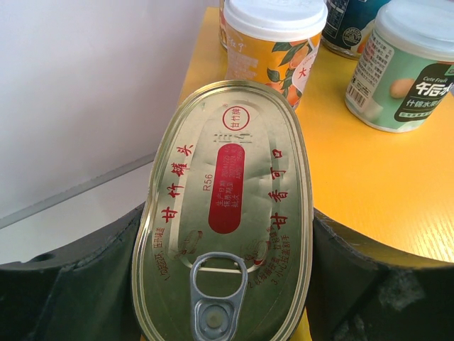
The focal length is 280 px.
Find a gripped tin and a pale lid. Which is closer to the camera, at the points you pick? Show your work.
Gripped tin: pixel (223, 257), depth ≈ 10.9 cm
Pale lid: pixel (273, 20), depth ≈ 15.9 cm
Depths: 10.9 < 15.9
Closer: gripped tin
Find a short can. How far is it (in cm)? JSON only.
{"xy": [273, 35], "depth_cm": 16.1}
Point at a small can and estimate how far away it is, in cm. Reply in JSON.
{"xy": [402, 78], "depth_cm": 17.7}
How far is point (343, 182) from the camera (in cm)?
18.1
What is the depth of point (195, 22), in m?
0.48
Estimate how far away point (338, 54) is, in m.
0.27
